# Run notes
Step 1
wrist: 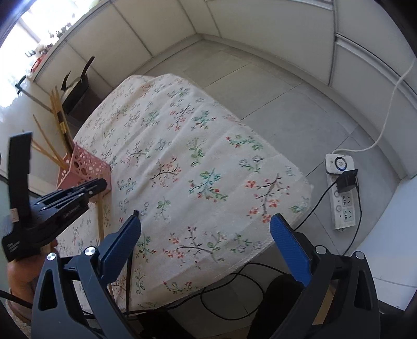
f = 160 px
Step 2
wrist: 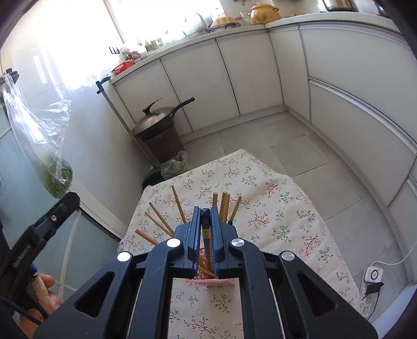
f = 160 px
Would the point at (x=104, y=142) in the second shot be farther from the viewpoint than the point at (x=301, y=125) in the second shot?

nope

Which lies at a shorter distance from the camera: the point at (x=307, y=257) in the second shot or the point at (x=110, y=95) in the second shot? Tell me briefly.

Going with the point at (x=307, y=257) in the second shot.

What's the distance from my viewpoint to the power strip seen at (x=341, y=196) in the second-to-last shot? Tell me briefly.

0.318 m or so.

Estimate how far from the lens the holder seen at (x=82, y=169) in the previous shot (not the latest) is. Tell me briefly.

Roughly 0.225 m.

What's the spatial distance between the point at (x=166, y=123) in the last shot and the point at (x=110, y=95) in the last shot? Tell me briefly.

Somewhere around 0.505 m.

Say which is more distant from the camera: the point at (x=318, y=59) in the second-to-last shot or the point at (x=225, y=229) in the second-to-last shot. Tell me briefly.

I'd go with the point at (x=318, y=59) in the second-to-last shot.

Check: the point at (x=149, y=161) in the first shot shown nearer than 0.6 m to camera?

yep

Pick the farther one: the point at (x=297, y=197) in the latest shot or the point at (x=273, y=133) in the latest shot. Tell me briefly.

The point at (x=273, y=133) in the latest shot.

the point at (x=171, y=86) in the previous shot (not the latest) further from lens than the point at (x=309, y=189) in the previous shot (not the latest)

yep

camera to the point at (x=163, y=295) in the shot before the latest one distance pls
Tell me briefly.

It's roughly 0.165 m from the lens.

